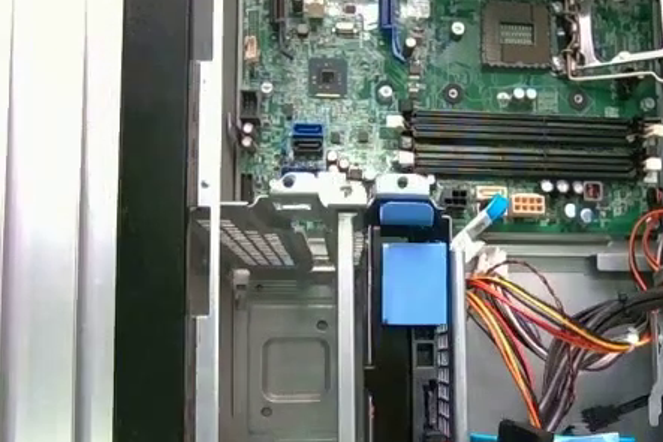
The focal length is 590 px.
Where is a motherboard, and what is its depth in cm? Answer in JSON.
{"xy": [407, 56], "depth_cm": 34.0}
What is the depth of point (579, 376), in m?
0.354
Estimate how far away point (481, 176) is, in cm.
33.6
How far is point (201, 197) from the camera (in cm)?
17.3
